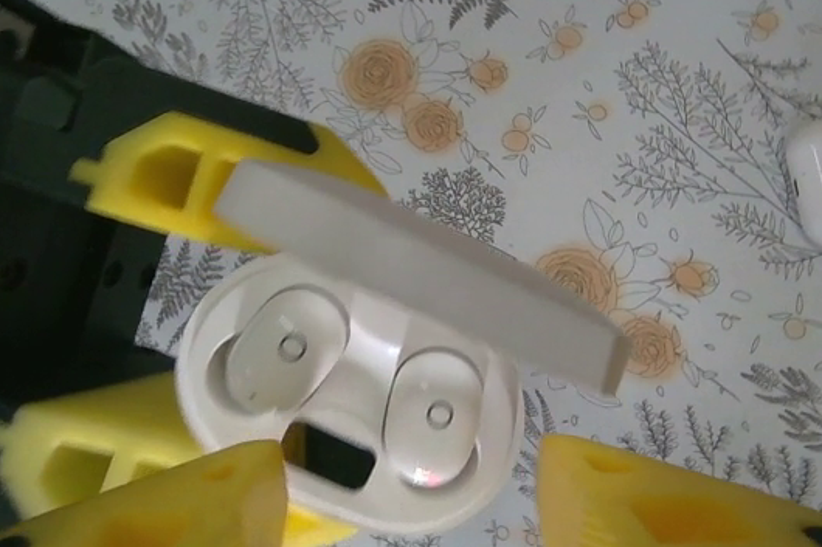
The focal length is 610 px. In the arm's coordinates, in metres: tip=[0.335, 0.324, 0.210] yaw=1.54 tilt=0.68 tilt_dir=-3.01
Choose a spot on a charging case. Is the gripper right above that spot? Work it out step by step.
Charging case: pixel (369, 513)
Spot straight below the gripper: (415, 463)
Offset right in the image ≈ -0.009 m
Offset up in the image ≈ -0.008 m
Image right, in the arm's axes = (cos(yaw), sin(yaw)) = (cos(1.54), sin(1.54)) = (0.031, 1.000)
Image up, in the arm's axes = (-sin(yaw), cos(yaw)) = (-1.000, 0.031)
Move = offset right × image right + offset up × image up = -0.009 × (0.031, 1.000) + (-0.008) × (-1.000, 0.031) = (0.008, -0.009) m
Target = tip + move = (0.335, 0.324) + (0.008, -0.009) = (0.343, 0.315) m
Length of the move = √(0.008² + (-0.009)²) = 0.012 m
Lined up (within 0.02 m)? 0.012 < 0.02, so yes
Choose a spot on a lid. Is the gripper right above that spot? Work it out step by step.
Lid: pixel (416, 268)
Spot straight below the gripper: (415, 463)
Offset right in the image ≈ 0.005 m
Offset up in the image ≈ 0.024 m
Image right, in the arm's axes = (cos(yaw), sin(yaw)) = (cos(1.54), sin(1.54)) = (0.031, 1.000)
Image up, in the arm's axes = (-sin(yaw), cos(yaw)) = (-1.000, 0.031)
Move = offset right × image right + offset up × image up = 0.005 × (0.031, 1.000) + 0.024 × (-1.000, 0.031) = (-0.024, 0.006) m
Target = tip + move = (0.335, 0.324) + (-0.024, 0.006) = (0.311, 0.330) m
Length of the move = √((-0.024)² + 0.006²) = 0.025 m
Lined up (within 0.02 m)? 0.025 ≥ 0.02, so no
